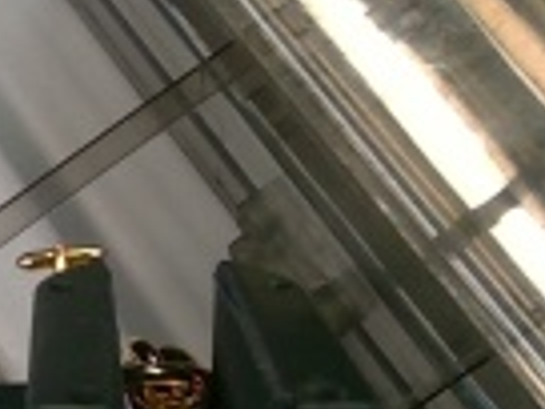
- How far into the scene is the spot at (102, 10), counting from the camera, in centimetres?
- 23.5 centimetres.
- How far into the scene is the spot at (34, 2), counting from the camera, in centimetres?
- 26.2 centimetres.
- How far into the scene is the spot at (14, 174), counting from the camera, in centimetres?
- 24.7 centimetres.
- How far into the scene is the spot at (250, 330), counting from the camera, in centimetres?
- 8.8 centimetres.
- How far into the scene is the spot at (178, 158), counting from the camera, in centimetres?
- 25.1 centimetres.
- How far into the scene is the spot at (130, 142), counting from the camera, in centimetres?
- 17.1 centimetres.
